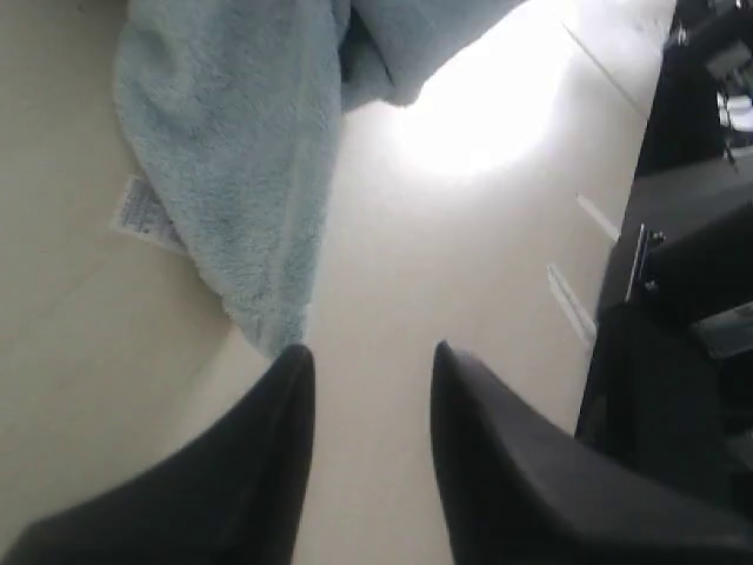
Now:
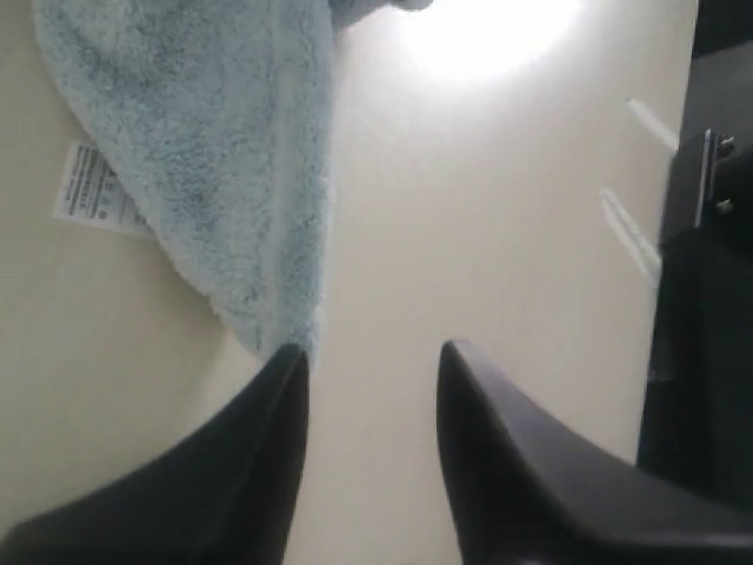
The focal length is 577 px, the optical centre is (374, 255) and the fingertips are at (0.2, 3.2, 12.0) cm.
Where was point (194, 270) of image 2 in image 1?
[215, 275]
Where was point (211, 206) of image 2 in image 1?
[234, 228]
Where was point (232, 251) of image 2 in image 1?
[247, 261]
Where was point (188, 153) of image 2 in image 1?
[221, 189]
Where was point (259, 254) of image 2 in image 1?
[268, 263]
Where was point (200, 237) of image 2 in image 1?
[223, 250]
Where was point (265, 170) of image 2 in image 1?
[279, 203]
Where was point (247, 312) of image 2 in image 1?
[253, 308]
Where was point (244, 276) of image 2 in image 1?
[254, 279]
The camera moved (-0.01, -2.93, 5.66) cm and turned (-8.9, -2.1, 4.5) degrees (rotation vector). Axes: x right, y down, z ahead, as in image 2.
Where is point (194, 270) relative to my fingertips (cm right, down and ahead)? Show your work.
Match in image 1: (215, 275)
Lens distortion: small
Corrected for the turn = (215, 275) rotated by (8.9, 2.1, -4.5) degrees = (235, 197)
Parallax in y = 197 − 270 = -73 px
Pixels from centre = 197 − 255 = -58 px
Depth = (focal length × move down − pixels from centre × move ahead) / parallax = (577 × (-2.93) − (-58) × 5.66) / (-73) = (-1690.61 − (-328.28)) / (-73) = -1362.33 / (-73) = 18.7 cm
Right of the camera = (x − centre x) × depth / focal length = (194 − 374) × 18.7 / 577 = -5.8 cm
Down from the camera = (y − centre y) × depth / focal length = (270 − 255) × 18.7 / 577 = 0.5 cm
From the fingertips = (right, down, depth) − fingertips = (-5.8, 0.5, 18.7) − (0.2, 3.2, 12.0) = (-6.0, -2.7, 6.7) cm
Would closing now pinch that exact spot? no
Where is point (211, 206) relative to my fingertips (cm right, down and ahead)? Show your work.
Match in image 1: (234, 228)
Lens distortion: small
Corrected for the turn = (234, 228) rotated by (8.9, 2.1, -4.5) degrees = (249, 148)
Parallax in y = 148 − 206 = -58 px
Pixels from centre = 148 − 255 = -107 px
Depth = (focal length × move down − pixels from centre × move ahead) / parallax = (577 × (-2.93) − (-107) × 5.66) / (-58) = (-1690.61 − (-605.62)) / (-58) = -1084.99 / (-58) = 18.7 cm
Right of the camera = (x − centre x) × depth / focal length = (211 − 374) × 18.7 / 577 = -5.3 cm
Down from the camera = (y − centre y) × depth / focal length = (206 − 255) × 18.7 / 577 = -1.6 cm
From the fingertips = (right, down, depth) − fingertips = (-5.3, -1.6, 18.7) − (0.2, 3.2, 12.0) = (-5.5, -4.8, 6.7) cm
Would closing now pinch that exact spot? no
